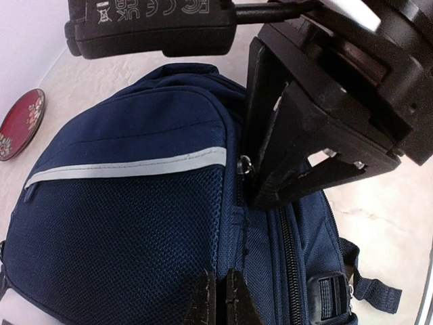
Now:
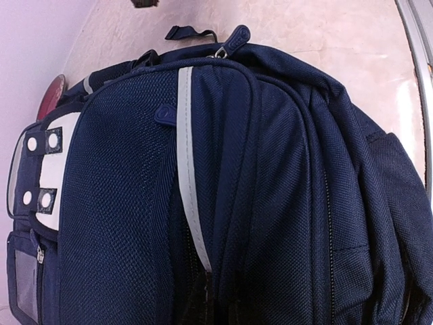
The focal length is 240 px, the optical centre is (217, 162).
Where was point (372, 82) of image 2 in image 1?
[399, 259]
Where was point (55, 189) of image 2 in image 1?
out of view
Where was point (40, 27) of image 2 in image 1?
[31, 17]
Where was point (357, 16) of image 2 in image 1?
[404, 185]
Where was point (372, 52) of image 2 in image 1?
[407, 229]
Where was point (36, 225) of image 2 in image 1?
out of view
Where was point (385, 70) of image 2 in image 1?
[411, 249]
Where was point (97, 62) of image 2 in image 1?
[90, 99]
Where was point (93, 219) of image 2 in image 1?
out of view
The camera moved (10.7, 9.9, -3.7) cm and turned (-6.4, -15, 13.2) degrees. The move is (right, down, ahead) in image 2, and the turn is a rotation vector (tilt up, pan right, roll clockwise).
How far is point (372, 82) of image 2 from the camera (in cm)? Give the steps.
Match in image 1: (399, 259)
Lens distortion: too large to triangulate
Depth: about 16.4 cm
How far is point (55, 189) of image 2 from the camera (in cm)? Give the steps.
Match in image 1: out of view, so can't triangulate
Depth: about 18.0 cm
